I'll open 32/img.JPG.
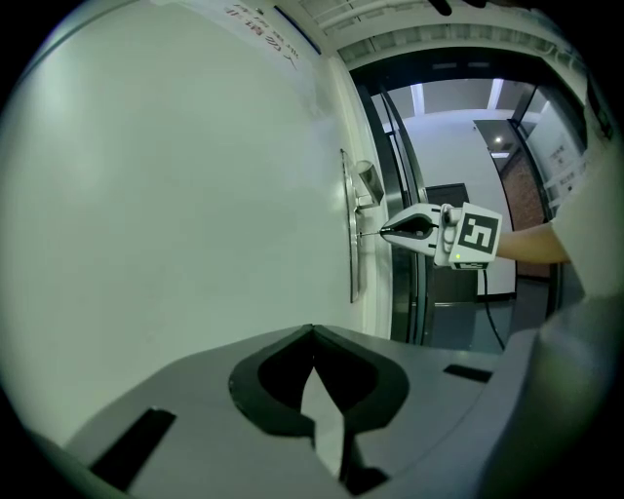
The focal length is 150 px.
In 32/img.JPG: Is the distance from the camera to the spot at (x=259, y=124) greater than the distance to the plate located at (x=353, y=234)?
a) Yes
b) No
b)

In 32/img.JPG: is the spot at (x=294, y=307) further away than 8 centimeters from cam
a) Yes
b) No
a)

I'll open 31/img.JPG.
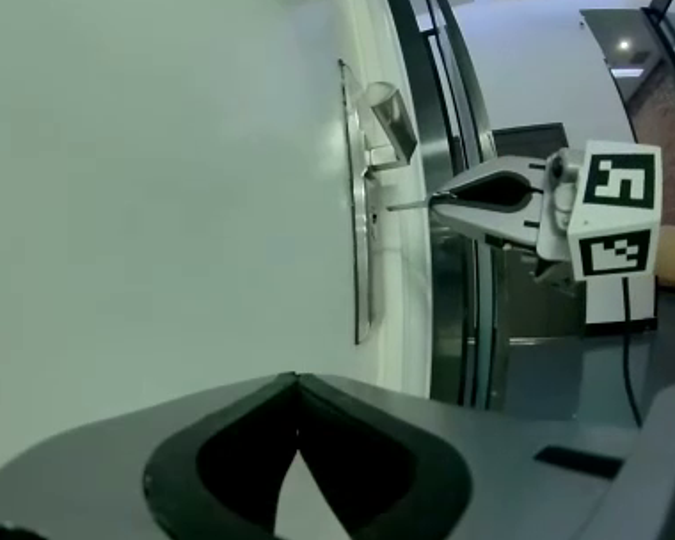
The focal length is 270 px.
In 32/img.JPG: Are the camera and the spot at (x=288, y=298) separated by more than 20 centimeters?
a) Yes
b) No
b)

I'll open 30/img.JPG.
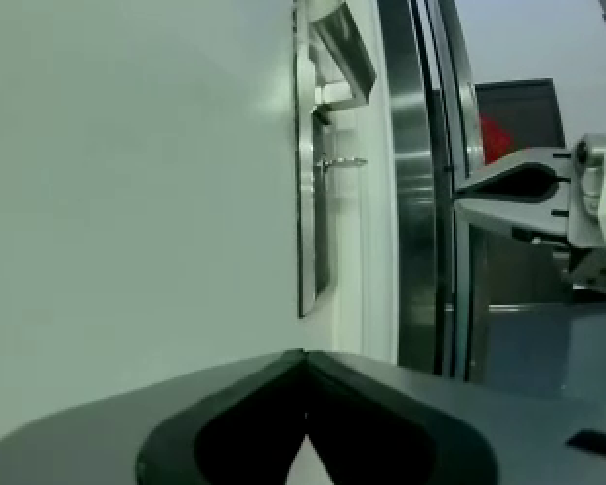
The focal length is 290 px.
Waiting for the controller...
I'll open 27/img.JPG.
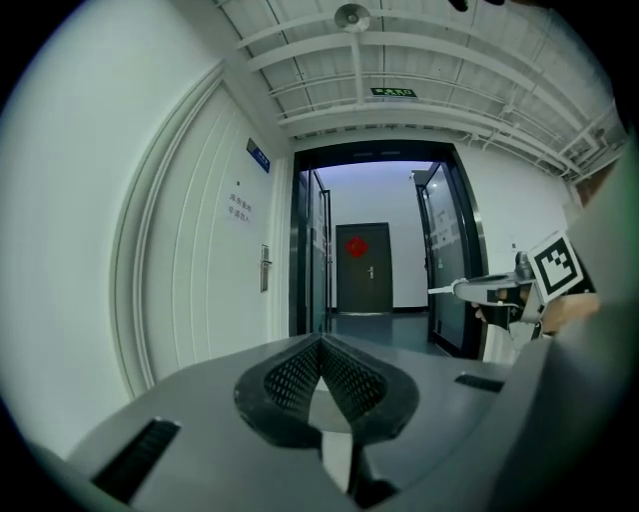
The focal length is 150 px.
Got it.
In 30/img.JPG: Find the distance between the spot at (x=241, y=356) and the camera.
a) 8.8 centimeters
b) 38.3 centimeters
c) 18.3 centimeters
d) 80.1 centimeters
c)

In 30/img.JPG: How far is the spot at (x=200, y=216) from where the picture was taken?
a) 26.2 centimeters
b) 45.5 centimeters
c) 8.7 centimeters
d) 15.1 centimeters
d)

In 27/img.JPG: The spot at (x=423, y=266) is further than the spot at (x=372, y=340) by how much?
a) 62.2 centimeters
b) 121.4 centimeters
b)

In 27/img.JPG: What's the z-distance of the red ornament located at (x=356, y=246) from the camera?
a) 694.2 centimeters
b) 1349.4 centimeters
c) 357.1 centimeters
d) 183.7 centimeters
c)

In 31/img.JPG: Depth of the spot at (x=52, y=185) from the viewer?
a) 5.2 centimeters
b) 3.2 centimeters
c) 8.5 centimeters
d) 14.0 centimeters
a)

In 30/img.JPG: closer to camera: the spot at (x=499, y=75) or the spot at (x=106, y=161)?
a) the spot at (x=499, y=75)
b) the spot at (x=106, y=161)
b)

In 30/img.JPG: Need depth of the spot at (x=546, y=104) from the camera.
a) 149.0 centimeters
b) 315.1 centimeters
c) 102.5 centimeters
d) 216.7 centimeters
d)

